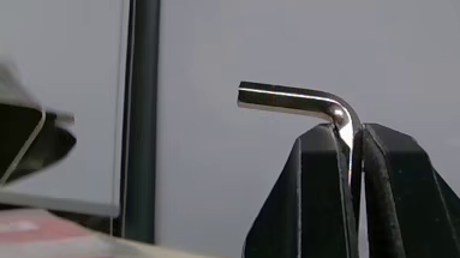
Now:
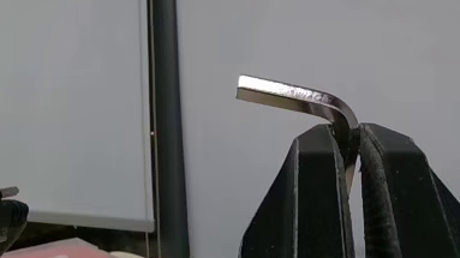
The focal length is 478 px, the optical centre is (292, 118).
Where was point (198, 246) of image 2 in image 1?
[164, 233]
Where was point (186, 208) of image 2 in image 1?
[155, 195]
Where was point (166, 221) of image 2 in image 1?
[132, 208]
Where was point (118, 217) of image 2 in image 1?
[82, 202]
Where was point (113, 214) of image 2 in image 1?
[77, 198]
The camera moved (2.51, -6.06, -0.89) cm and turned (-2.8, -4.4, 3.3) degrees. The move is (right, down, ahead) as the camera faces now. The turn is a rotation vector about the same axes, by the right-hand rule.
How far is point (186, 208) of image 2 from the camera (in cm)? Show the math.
In image 1: (155, 195)
Lens distortion: small
Without the rotation = (155, 195) rotated by (2.8, 4.4, -3.3) degrees = (199, 177)
Shift in y = 177 - 208 = -31 px
Pixels from centre = 177 - 118 = 59 px
Depth = (focal length * move down - pixels from centre * move ahead) / shift = (478 * (-6.06) - 59 * (-0.89)) / (-31) = (-2896.68 - (-52.51)) / (-31) = -2844.17 / (-31) = 91.7 cm
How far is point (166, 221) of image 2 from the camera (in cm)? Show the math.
In image 1: (132, 208)
Lens distortion: small
Without the rotation = (132, 208) rotated by (2.8, 4.4, -3.3) degrees = (178, 190)
Shift in y = 190 - 221 = -31 px
Pixels from centre = 190 - 118 = 72 px
Depth = (focal length * move down - pixels from centre * move ahead) / shift = (478 * (-6.06) - 72 * (-0.89)) / (-31) = (-2896.68 - (-64.08)) / (-31) = -2832.6 / (-31) = 91.4 cm
